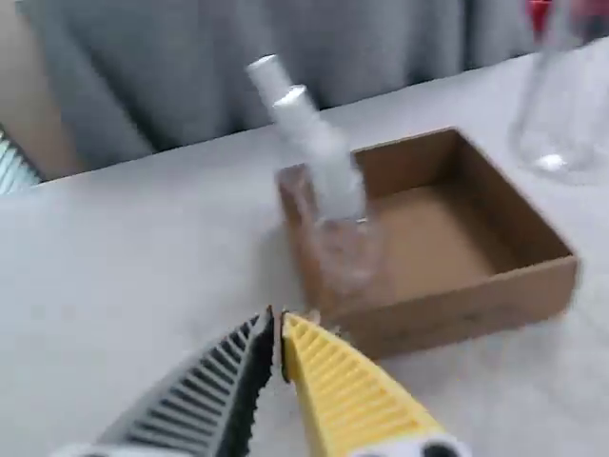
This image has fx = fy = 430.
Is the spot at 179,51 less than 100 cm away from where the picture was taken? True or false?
true
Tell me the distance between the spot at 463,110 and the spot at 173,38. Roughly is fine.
34 cm
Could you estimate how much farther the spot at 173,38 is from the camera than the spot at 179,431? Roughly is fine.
40 cm
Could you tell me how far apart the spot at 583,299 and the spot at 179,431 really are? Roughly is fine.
30 cm
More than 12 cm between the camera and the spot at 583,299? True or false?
true
